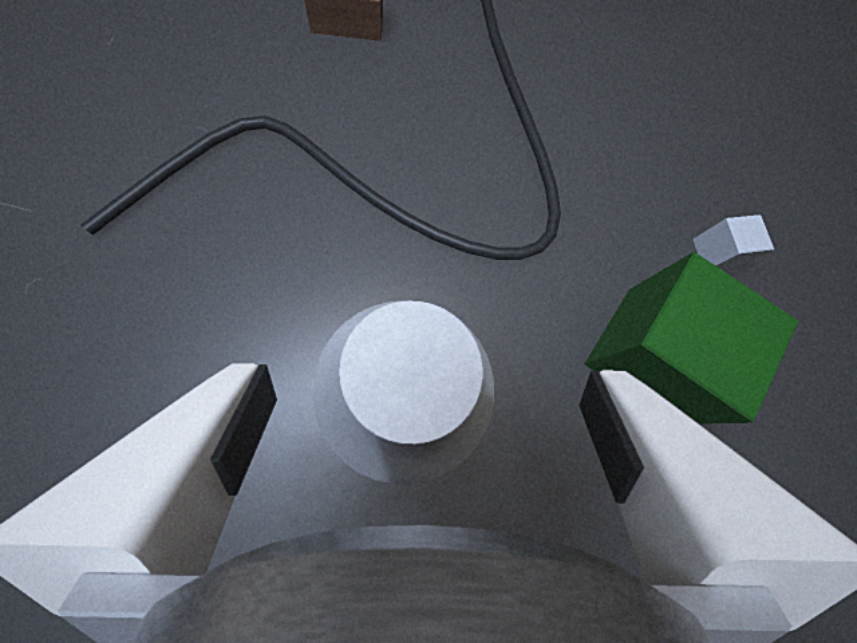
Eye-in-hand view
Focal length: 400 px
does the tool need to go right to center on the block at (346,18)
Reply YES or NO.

NO

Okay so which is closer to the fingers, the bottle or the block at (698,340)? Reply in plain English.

The bottle is closer.

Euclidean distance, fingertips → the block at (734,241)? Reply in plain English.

8.0 inches, roughly.

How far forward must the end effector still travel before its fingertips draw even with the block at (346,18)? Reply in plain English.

9.0 inches from the fingertips.

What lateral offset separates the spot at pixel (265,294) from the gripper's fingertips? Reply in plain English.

Around 3.4 inches left.

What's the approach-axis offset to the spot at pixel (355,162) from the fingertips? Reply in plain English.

Roughly 6.6 inches ahead of the tips.

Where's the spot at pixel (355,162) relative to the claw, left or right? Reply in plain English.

left

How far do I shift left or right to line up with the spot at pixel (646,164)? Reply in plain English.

Roughly 5.3 inches right for the spot at pixel (646,164).

